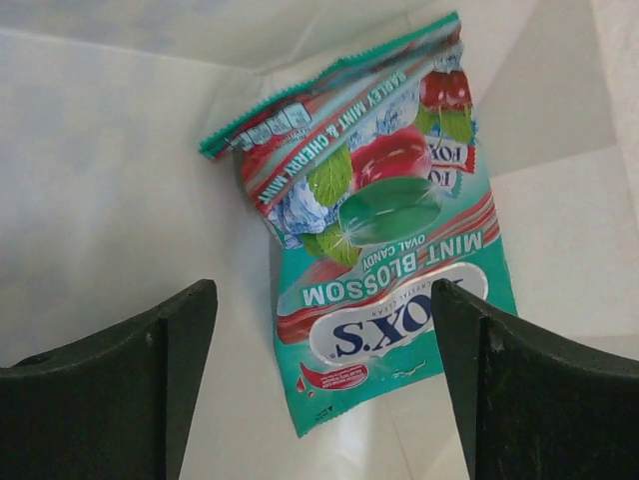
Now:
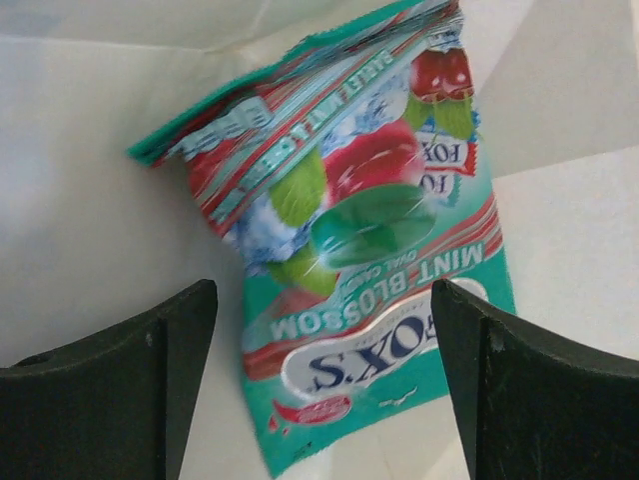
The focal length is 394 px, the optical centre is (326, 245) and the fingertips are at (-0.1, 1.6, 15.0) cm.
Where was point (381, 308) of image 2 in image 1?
[396, 283]
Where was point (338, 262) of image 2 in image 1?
[361, 240]
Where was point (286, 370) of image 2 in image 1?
[313, 336]
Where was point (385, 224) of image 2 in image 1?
[399, 209]
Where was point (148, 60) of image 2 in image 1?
[212, 76]
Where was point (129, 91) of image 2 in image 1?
[197, 100]
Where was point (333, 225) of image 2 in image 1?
[357, 207]
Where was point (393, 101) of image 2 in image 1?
[406, 110]
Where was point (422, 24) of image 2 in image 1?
[430, 51]
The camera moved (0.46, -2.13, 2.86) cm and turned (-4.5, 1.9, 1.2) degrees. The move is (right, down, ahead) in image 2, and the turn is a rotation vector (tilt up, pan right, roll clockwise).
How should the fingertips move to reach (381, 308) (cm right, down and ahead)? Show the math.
Same point in image 1: (396, 283)
Lens distortion: small
Without the rotation = (396, 283) rotated by (4.5, -1.9, -1.2) degrees = (383, 250)
Parallax in y = 250 − 308 = -58 px
Pixels from centre = 250 − 245 = 5 px
Depth = (focal length × move down − pixels from centre × move ahead) ÷ parallax = (394 × (-2.13) − 5 × 2.86) ÷ (-58) = (-839.22 − 14.3) ÷ (-58) = -853.52 ÷ (-58) = 14.7 cm
Right of the camera = (x − centre x) × depth ÷ focal length = (381 − 326) × 14.7 ÷ 394 = 2.1 cm
Down from the camera = (y − centre y) × depth ÷ focal length = (308 − 245) × 14.7 ÷ 394 = 2.4 cm
Offset = (right, down, depth) − fingertips = (2.1, 2.4, 14.7) − (-0.1, 1.6, 15.0) = (2.2, 0.8, -0.3) cm
If I closed now, would that point be between the fingertips? maybe
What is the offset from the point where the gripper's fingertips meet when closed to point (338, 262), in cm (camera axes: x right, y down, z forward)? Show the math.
Same point in image 1: (361, 240)
Lens distortion: small
Without the rotation = (361, 240) rotated by (4.5, -1.9, -1.2) degrees = (348, 208)
Parallax in y = 208 − 262 = -54 px
Pixels from centre = 208 − 245 = -37 px
Depth = (focal length × move down − pixels from centre × move ahead) ÷ parallax = (394 × (-2.13) − (-37) × 2.86) ÷ (-54) = (-839.22 − (-105.82)) ÷ (-54) = -733.4 ÷ (-54) = 13.6 cm
Right of the camera = (x − centre x) × depth ÷ focal length = (338 − 326) × 13.6 ÷ 394 = 0.4 cm
Down from the camera = (y − centre y) × depth ÷ focal length = (262 − 245) × 13.6 ÷ 394 = 0.6 cm
Offset = (right, down, depth) − fingertips = (0.4, 0.6, 13.6) − (-0.1, 1.6, 15.0) = (0.5, -1.0, -1.4) cm
If I closed now, would that point be between the fingertips? maybe
